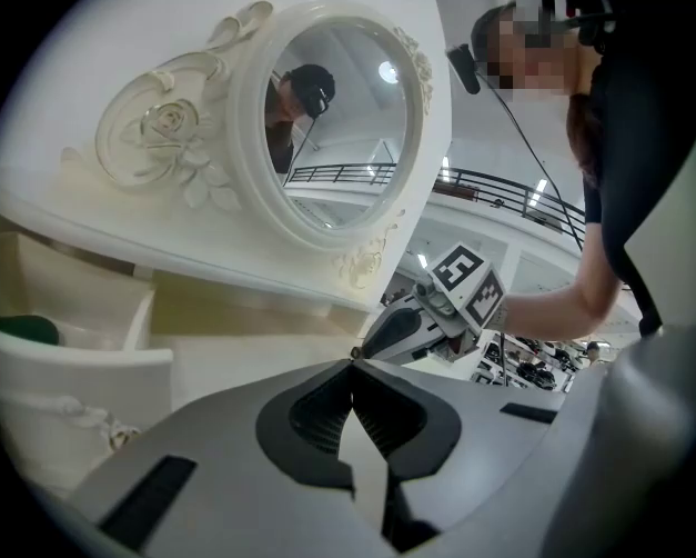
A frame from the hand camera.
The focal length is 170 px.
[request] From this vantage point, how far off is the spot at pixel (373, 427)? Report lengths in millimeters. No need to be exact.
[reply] 81 millimetres
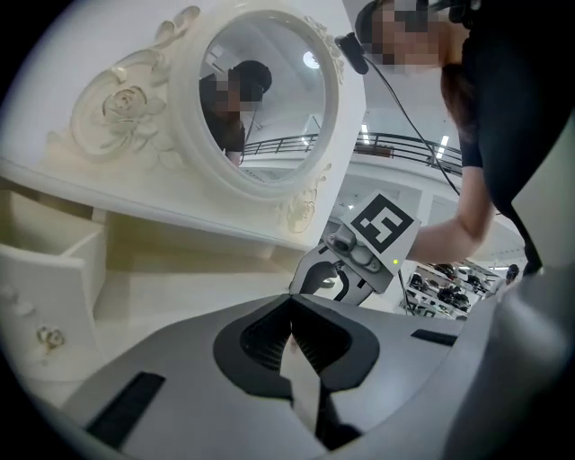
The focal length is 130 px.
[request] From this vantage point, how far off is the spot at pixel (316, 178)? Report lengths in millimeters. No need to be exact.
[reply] 470 millimetres
